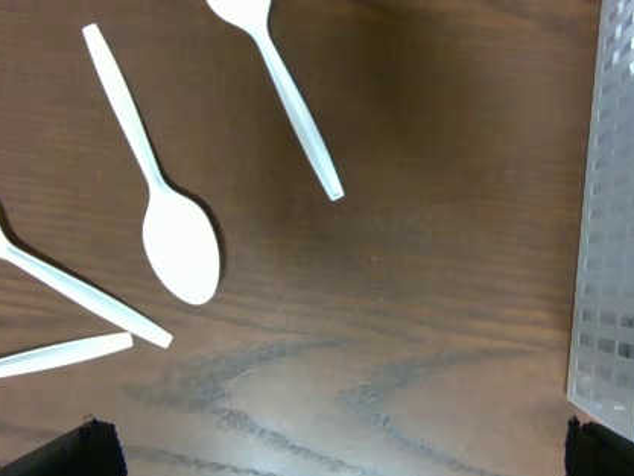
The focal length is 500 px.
Hey, can you tell whether the gripper is left or right of the white handle at x=72, y=288 in this picture? Format: JSON

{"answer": "right"}

Advancing 0.4 m: do the gripper fingertips stop short of the white handle at x=72, y=288? Format: JSON

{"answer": false}

